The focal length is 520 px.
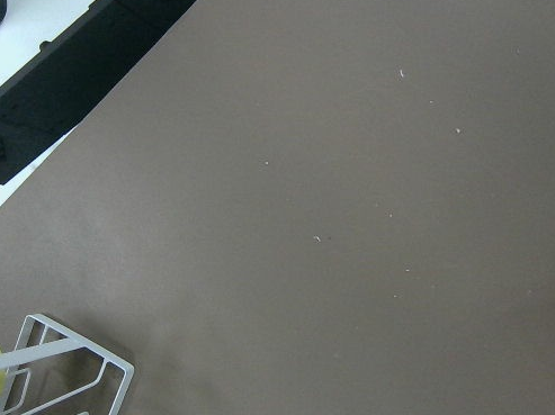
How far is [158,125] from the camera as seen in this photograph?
53.4cm

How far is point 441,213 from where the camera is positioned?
438 millimetres

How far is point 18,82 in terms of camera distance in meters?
0.536

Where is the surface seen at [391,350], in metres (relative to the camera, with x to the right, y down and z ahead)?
(0.097, 0.122, 0.445)

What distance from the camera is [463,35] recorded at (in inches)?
17.37

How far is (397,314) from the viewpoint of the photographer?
445 millimetres

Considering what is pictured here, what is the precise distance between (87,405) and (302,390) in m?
0.227

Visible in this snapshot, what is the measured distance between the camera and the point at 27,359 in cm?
46.7

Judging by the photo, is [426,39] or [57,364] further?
[57,364]

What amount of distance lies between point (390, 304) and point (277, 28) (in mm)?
276

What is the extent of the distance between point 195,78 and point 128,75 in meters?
0.077

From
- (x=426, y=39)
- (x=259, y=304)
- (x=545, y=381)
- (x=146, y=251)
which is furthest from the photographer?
(x=146, y=251)

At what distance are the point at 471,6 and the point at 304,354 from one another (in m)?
0.338

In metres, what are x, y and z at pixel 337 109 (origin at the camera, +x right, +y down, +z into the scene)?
(0.054, -0.089, 0.474)

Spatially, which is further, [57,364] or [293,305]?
[57,364]

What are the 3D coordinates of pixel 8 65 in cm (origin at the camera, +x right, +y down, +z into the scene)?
(-36.8, -19.4, 73.3)

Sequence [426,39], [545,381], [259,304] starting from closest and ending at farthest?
[545,381] → [426,39] → [259,304]

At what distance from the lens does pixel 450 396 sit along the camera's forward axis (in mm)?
427

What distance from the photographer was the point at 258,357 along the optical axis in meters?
0.483

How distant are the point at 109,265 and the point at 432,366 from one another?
32.7cm

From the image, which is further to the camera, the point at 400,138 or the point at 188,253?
the point at 188,253

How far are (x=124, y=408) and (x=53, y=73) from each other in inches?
13.63

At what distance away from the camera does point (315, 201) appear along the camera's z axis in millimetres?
475
